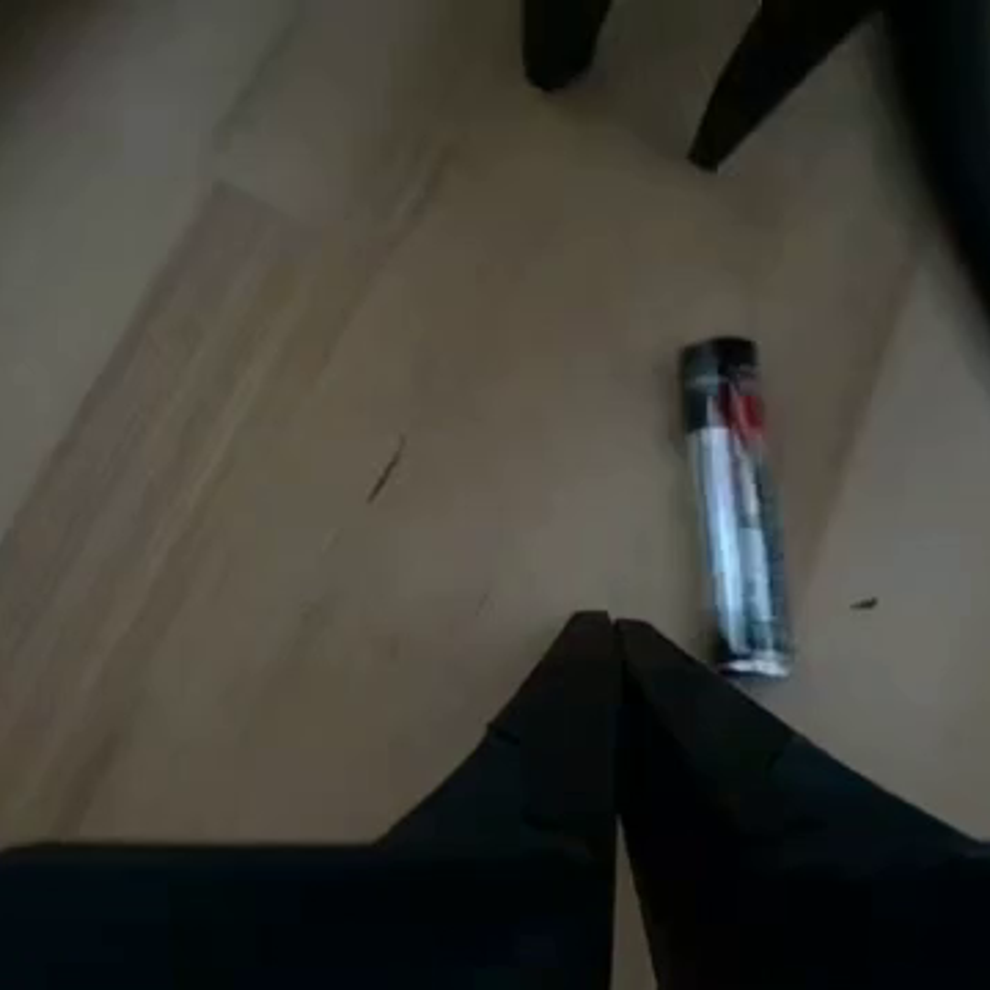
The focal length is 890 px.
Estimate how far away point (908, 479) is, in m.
0.112
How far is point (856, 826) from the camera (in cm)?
6.0
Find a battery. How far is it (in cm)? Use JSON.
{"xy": [719, 361], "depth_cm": 10.8}
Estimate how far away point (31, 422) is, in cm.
9.8
